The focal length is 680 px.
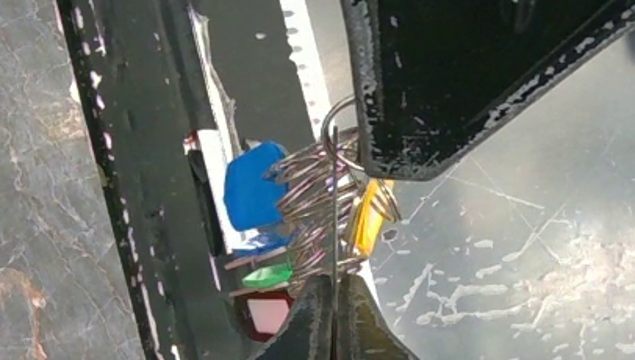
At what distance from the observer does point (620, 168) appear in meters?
0.457

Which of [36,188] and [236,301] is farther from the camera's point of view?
[236,301]

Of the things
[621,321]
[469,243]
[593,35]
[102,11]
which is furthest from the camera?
[621,321]

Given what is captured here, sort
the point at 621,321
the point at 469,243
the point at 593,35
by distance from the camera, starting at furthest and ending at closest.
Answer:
1. the point at 621,321
2. the point at 469,243
3. the point at 593,35

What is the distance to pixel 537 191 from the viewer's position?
433 mm

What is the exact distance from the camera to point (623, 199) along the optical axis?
0.454m

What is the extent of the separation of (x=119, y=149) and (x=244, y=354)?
0.421 feet

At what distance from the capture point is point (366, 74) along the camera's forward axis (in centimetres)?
10.0

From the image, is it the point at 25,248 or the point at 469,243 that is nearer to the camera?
the point at 25,248

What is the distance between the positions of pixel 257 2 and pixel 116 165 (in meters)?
0.122

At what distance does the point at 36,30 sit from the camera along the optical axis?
0.356 meters

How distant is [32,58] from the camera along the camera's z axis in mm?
353

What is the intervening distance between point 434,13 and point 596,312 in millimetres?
399

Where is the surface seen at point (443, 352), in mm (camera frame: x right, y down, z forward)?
(76, 104, 400)

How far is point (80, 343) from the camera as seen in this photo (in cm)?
34.3

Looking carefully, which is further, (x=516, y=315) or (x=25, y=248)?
(x=516, y=315)

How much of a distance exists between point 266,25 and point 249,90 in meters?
0.040

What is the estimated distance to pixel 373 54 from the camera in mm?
97

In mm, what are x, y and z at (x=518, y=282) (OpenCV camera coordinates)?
(128, 65, 421)

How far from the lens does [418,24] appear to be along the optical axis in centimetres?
9.3

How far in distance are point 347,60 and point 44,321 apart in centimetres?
22.0

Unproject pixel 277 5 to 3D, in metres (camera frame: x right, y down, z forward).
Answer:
(-0.022, -0.101, 0.395)
